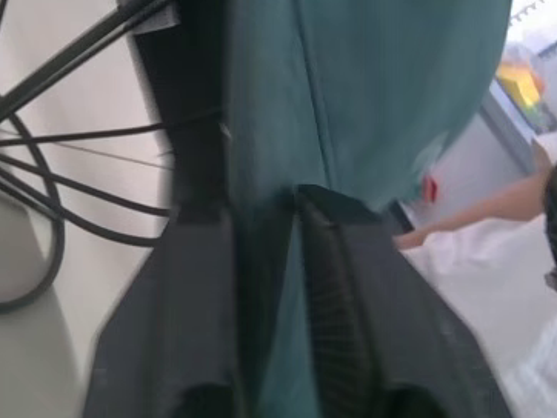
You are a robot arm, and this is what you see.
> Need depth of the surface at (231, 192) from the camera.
about 9.3 cm
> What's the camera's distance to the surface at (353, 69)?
about 11.6 cm
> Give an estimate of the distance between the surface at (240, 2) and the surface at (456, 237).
about 91.1 cm
